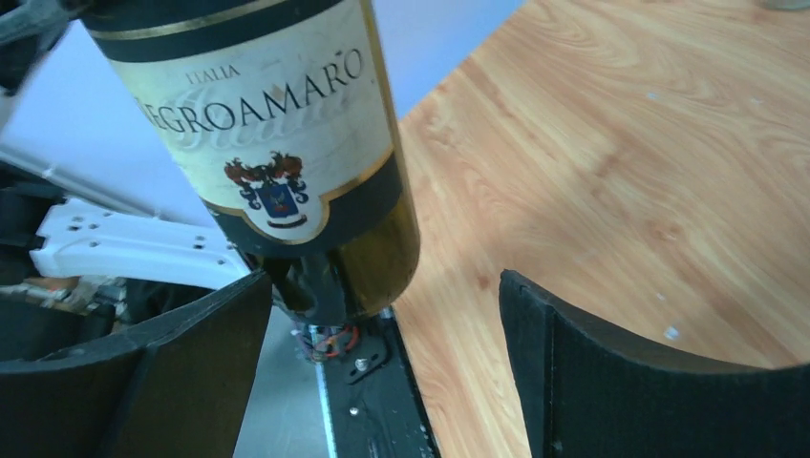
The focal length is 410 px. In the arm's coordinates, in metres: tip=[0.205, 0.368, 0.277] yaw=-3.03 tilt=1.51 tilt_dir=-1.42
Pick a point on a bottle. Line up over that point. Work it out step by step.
Bottle: pixel (254, 76)
Spot straight below the gripper: (384, 280)
Offset right in the picture ≈ 0.022 m (as if seen from straight overhead; perspective puts the point's pixel left of the landing spot)
Offset up in the picture ≈ 0.012 m
Picture right, in the arm's axes = (cos(yaw), sin(yaw)) = (cos(-3.03), sin(-3.03)) = (-0.994, -0.111)
Picture up, in the arm's axes = (-sin(yaw), cos(yaw)) = (0.111, -0.994)
Move = offset right × picture right + offset up × picture up = 0.022 × (-0.994, -0.111) + 0.012 × (0.111, -0.994) = (-0.021, -0.014) m
Target = tip + move = (0.205, 0.368) + (-0.021, -0.014) = (0.184, 0.354) m
Length of the move = √((-0.021)² + (-0.014)²) = 0.025 m
Lined up already (within 0.02 m)? 0.025 ≥ 0.02, so no
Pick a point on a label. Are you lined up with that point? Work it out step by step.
Label: pixel (263, 109)
Spot straight below the gripper: (384, 280)
Offset right in the picture ≈ 0.018 m (as if seen from straight overhead; perspective puts the point's pixel left of the landing spot)
Offset up in the picture ≈ 0.009 m
Picture right, in the arm's axes = (cos(yaw), sin(yaw)) = (cos(-3.03), sin(-3.03)) = (-0.994, -0.111)
Picture up, in the arm's axes = (-sin(yaw), cos(yaw)) = (0.111, -0.994)
Move = offset right × picture right + offset up × picture up = 0.018 × (-0.994, -0.111) + 0.009 × (0.111, -0.994) = (-0.017, -0.011) m
Target = tip + move = (0.205, 0.368) + (-0.017, -0.011) = (0.188, 0.357) m
Length of the move = √((-0.017)² + (-0.011)²) = 0.02025 m
Lined up (within 0.02 m)? 0.02025 ≥ 0.02, so no
